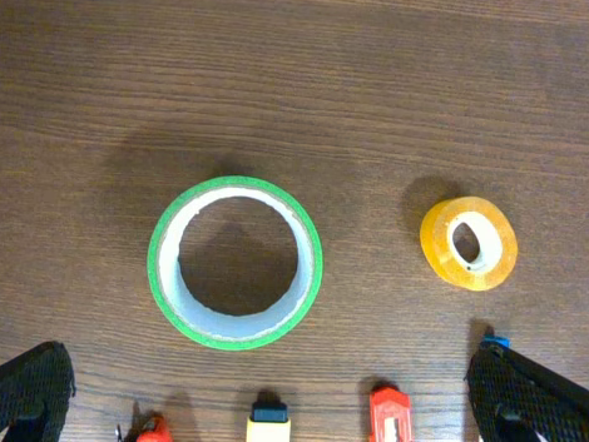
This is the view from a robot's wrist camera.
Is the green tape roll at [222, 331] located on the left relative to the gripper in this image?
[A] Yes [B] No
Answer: [A] Yes
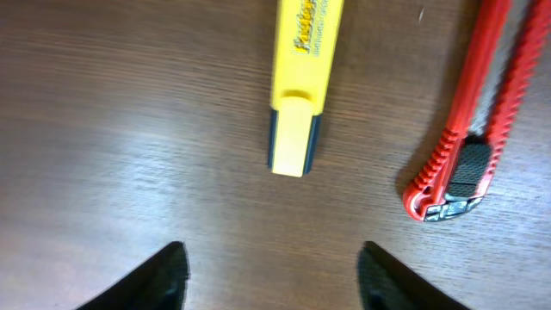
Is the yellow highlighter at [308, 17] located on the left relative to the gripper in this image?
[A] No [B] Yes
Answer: [A] No
